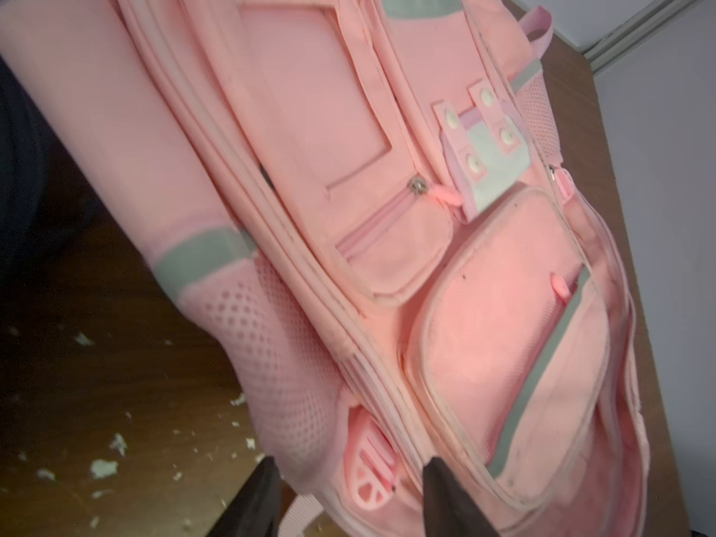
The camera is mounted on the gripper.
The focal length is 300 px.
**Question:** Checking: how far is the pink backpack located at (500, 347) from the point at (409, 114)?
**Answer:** Approximately 0.14m

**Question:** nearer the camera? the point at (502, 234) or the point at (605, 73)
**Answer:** The point at (502, 234)

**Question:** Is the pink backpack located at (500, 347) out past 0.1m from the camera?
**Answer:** Yes

